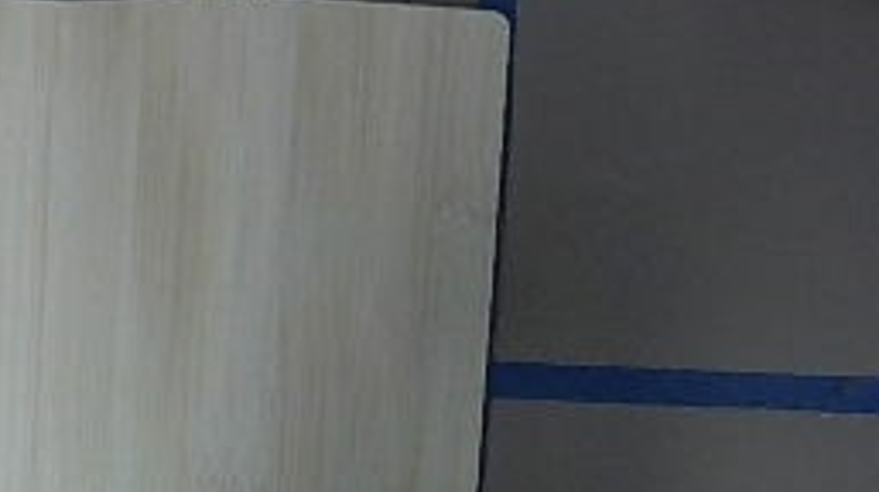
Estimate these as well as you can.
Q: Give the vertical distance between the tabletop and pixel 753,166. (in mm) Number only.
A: 0
